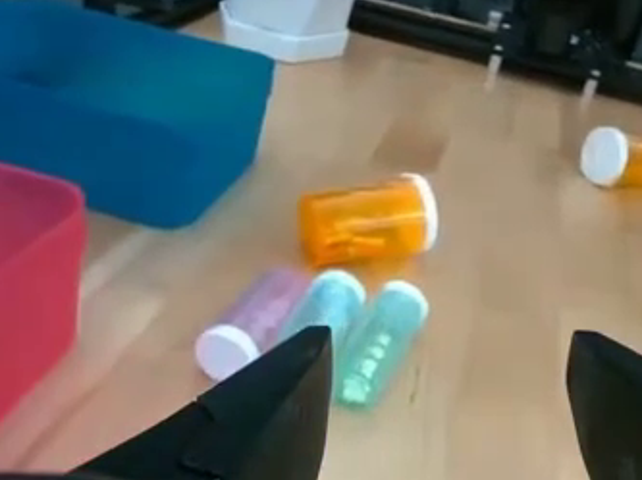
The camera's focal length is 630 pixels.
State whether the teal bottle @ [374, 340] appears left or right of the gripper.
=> left
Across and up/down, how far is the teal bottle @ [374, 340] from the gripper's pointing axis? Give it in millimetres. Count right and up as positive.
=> (-20, -78)
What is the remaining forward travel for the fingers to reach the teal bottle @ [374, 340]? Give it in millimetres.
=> 155
